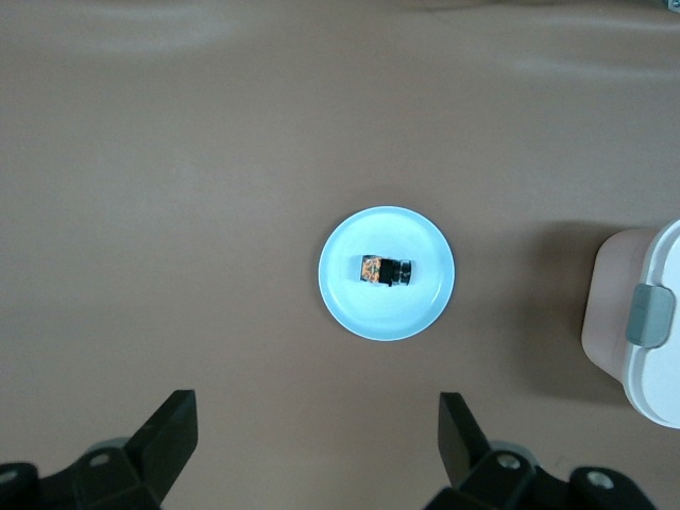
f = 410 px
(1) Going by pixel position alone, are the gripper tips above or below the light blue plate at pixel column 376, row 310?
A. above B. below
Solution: B
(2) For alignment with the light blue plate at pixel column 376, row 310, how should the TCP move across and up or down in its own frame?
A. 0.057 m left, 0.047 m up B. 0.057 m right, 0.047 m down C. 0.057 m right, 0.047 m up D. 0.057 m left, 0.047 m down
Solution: B
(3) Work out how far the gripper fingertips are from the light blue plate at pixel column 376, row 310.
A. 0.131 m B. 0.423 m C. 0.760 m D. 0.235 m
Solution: B
